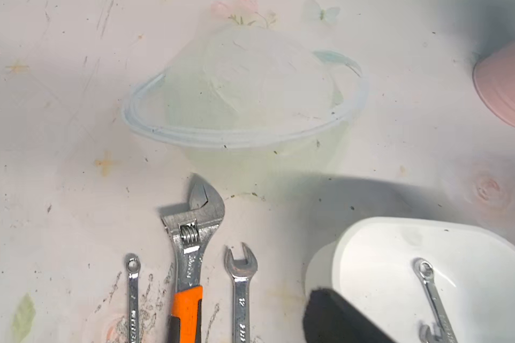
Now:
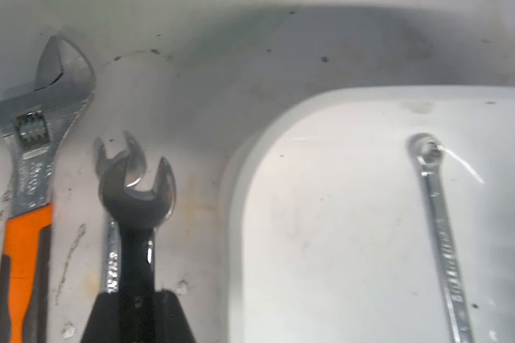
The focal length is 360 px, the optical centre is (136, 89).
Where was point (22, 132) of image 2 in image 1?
[183, 236]
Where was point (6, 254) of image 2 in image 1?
[175, 317]
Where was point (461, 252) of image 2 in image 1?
[458, 338]
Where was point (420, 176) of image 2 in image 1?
[423, 284]
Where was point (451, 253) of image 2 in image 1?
[452, 339]
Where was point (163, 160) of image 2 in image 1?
[267, 262]
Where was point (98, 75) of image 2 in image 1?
[225, 205]
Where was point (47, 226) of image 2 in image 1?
[200, 300]
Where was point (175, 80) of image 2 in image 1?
[268, 212]
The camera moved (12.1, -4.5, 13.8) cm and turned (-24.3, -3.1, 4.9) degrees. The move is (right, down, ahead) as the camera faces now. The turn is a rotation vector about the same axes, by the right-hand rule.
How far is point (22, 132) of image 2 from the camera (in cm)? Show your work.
In image 1: (183, 236)
Lens distortion: small, but non-square pixels can throw off triangulation
Depth by eye ≈ 18.5 cm
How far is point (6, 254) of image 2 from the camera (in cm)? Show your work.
In image 1: (175, 317)
Lens distortion: small, but non-square pixels can throw off triangulation
Depth by eye ≈ 17.9 cm
